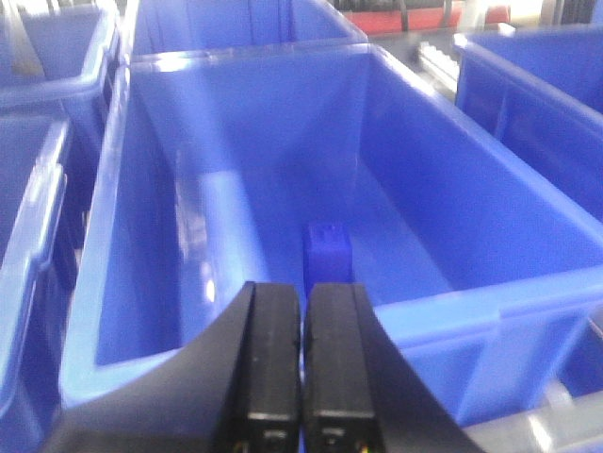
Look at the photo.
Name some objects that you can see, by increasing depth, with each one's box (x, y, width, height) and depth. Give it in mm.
blue plastic bin: [0, 115, 75, 338], 316 mm
small blue box: [303, 223, 50, 74], 449 mm
blue plastic bin: [456, 26, 147, 194], 514 mm
blue plastic bin: [60, 44, 543, 378], 694 mm
blue plastic bin: [0, 6, 119, 218], 713 mm
blue plastic bin: [121, 0, 246, 63], 972 mm

